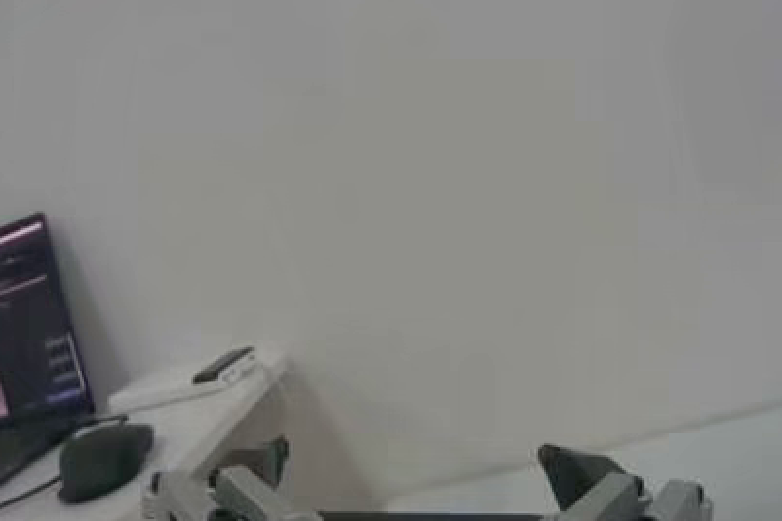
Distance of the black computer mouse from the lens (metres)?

0.502 meters.

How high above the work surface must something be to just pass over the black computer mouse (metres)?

0.252 meters.

